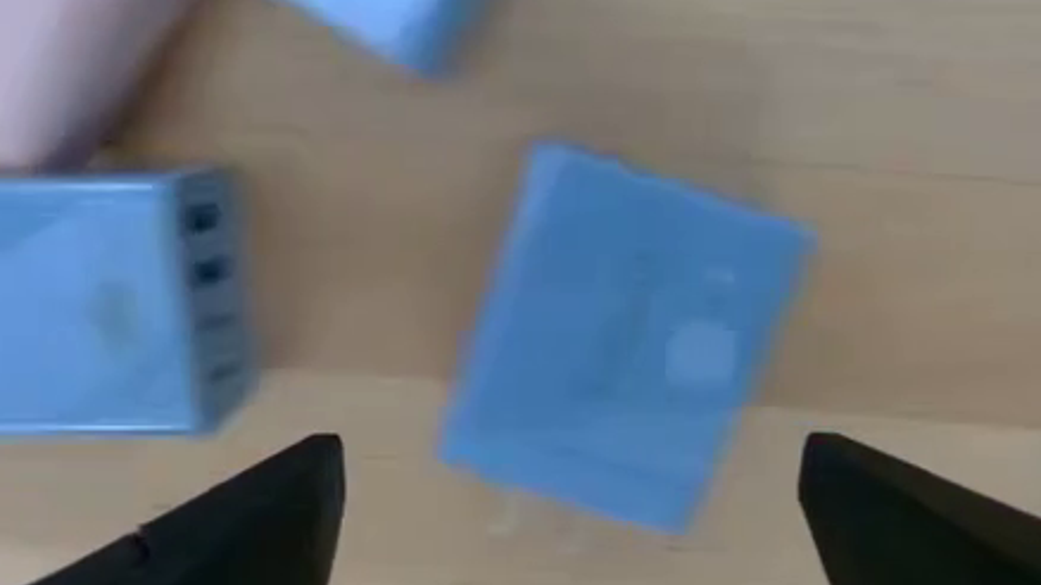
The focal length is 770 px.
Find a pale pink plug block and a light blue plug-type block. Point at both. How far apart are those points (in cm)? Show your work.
Pale pink plug block: pixel (3, 10), depth ≈ 11.3 cm
Light blue plug-type block: pixel (51, 284), depth ≈ 12.2 cm
Offset across the image ≈ 4.0 cm
Depth offset = 12.2 - 11.3 = 0.9 cm
Straight-line distance = √(offset across the image² + depth offset²) = √(4.0² + 0.9²) = 4.1 cm
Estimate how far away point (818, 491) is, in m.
0.103
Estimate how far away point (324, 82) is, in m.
0.135
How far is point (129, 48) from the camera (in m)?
0.122
